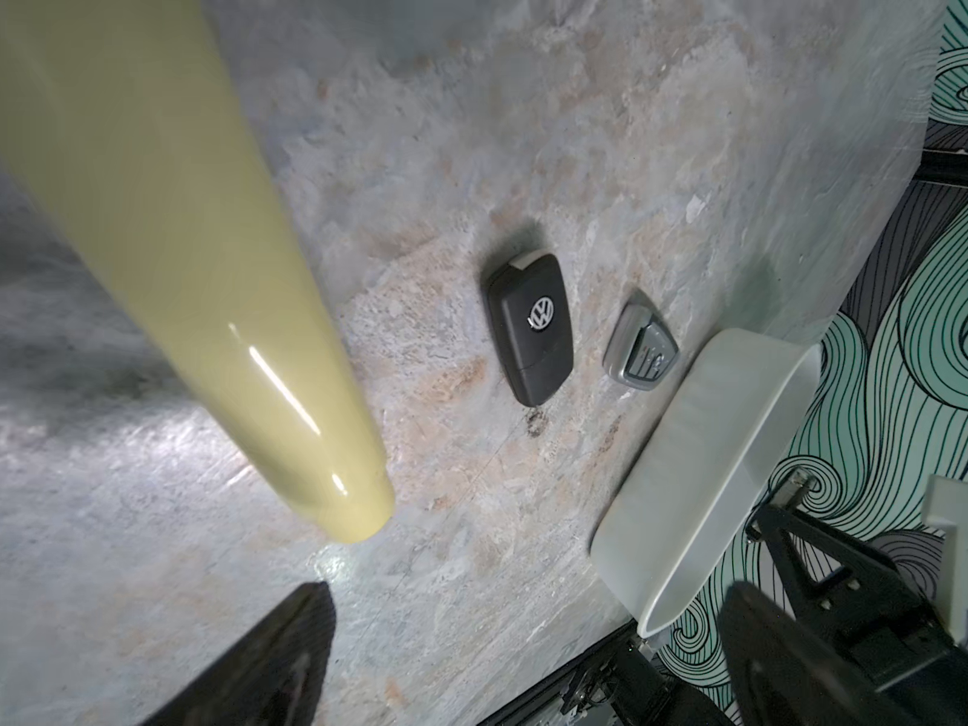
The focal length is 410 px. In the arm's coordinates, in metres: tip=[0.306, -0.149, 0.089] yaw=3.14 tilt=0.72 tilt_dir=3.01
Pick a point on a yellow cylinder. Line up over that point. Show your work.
Yellow cylinder: at (92, 86)
Spot straight below the gripper: (375, 424)
Offset right in the image: about -0.036 m
Offset up in the image: about 0.095 m
Image right, in the arm's axes = (cos(yaw), sin(yaw)) = (cos(3.14), sin(3.14)) = (-1.000, 0.002)
Image up, in the arm's axes = (-sin(yaw), cos(yaw)) = (-0.002, -1.000)
Move = offset right * image right + offset up * image up = -0.036 * (-1.000, 0.002) + 0.095 * (-0.002, -1.000) = (0.036, -0.095) m
Target = tip + move = (0.306, -0.149) + (0.036, -0.095) = (0.342, -0.244) m
Distance to move = sqrt(0.036^2 + (-0.095)^2) = 0.102 m
Lined up before the move (within 0.02 m)? 0.102 >= 0.02, so no
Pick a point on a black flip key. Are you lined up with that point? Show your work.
Black flip key: at (524, 288)
Spot straight below the gripper: (375, 424)
Offset right in the image: about 0.057 m
Offset up in the image: about 0.038 m
Image right, in the arm's axes = (cos(yaw), sin(yaw)) = (cos(3.14), sin(3.14)) = (-1.000, 0.002)
Image up, in the arm's axes = (-sin(yaw), cos(yaw)) = (-0.002, -1.000)
Move = offset right * image right + offset up * image up = 0.057 * (-1.000, 0.002) + 0.038 * (-0.002, -1.000) = (-0.057, -0.038) m
Target = tip + move = (0.306, -0.149) + (-0.057, -0.038) = (0.249, -0.187) m
Distance to move = sqrt((-0.057)^2 + (-0.038)^2) = 0.069 m
Lined up (within 0.02 m)? 0.069 >= 0.02, so no
